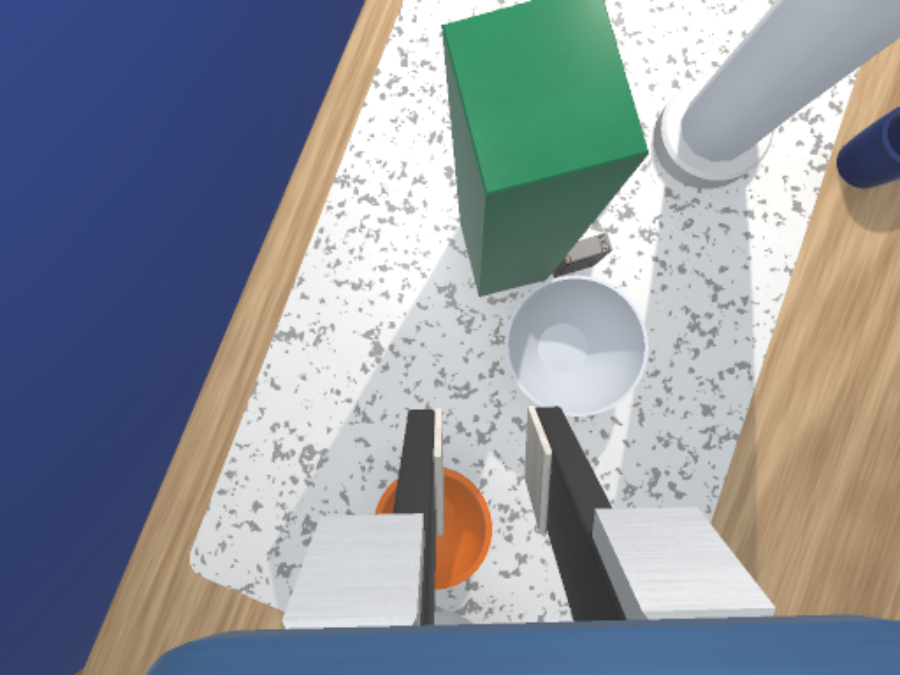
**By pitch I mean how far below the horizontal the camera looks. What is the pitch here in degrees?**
85

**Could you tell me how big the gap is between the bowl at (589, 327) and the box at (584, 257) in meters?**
0.01

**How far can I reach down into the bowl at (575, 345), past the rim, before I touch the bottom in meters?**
0.05

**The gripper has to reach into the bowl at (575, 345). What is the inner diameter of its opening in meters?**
0.10

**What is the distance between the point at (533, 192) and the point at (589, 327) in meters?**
0.22

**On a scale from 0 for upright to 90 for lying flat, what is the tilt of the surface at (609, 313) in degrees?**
32

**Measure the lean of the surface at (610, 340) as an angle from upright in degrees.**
39

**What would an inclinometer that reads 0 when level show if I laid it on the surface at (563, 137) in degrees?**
0

